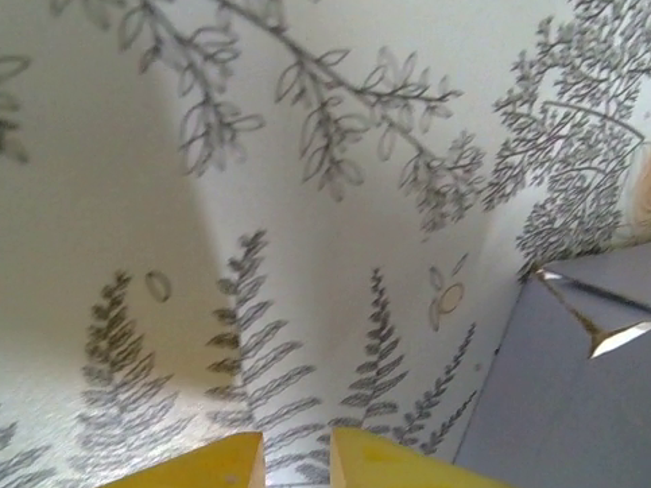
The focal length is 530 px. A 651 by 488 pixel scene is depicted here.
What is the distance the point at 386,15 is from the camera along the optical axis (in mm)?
72

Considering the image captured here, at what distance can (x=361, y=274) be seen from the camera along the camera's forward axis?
93mm

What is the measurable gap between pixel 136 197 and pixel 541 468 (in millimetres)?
120

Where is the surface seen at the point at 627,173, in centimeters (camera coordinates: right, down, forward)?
(7.7, -1.8, 14.1)

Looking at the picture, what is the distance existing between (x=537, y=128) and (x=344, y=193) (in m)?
0.05

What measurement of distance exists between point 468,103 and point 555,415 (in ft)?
0.26

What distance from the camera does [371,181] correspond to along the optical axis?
0.277 ft

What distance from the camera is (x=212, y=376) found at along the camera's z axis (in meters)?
0.08

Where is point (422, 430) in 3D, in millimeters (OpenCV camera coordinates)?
(25, 49, 136)

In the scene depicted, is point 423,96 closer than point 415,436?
Yes

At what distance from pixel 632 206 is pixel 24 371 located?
155mm

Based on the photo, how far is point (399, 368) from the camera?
115mm

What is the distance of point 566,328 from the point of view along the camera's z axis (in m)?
0.12

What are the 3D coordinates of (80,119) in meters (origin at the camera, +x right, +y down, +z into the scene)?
(-0.026, -0.013, 0.054)

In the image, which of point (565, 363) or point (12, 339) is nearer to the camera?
point (12, 339)

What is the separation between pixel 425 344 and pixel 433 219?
3.3 centimetres

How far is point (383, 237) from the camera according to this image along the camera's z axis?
92mm

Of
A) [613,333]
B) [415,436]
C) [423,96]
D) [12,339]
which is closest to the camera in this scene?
[12,339]

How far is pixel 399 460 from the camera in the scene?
0.08 m

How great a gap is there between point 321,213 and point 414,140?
20 mm

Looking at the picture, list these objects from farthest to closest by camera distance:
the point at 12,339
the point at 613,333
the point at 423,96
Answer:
the point at 613,333, the point at 423,96, the point at 12,339

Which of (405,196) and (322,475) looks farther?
(322,475)

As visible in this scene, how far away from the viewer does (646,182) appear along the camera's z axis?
15.0 centimetres
